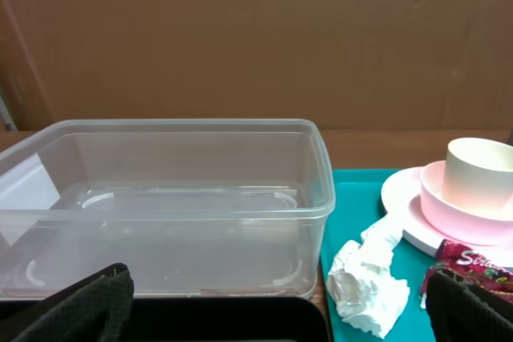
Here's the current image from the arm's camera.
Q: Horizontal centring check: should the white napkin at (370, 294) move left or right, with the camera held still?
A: left
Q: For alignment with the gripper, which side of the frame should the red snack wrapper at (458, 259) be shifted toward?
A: left
